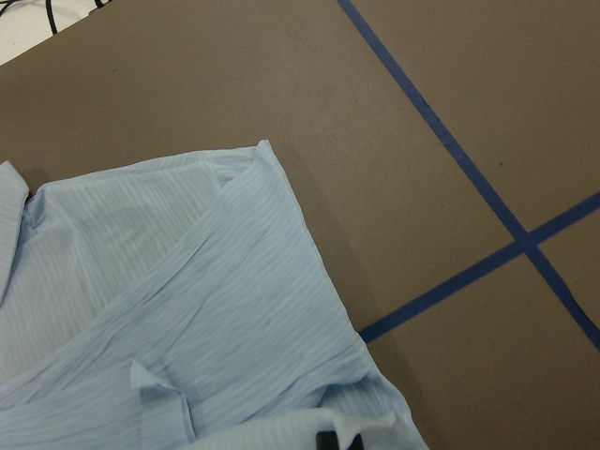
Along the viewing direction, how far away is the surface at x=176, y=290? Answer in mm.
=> Depth: 331 mm.
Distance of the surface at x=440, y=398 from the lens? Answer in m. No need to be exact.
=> It's about 0.28 m away.
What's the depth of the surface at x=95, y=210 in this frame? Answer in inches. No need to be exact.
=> It's roughly 14 in from the lens.
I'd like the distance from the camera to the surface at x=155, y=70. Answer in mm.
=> About 401 mm.
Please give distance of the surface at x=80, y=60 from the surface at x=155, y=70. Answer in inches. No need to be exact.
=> Estimated: 3 in.
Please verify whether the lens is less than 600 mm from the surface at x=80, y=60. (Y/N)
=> Y
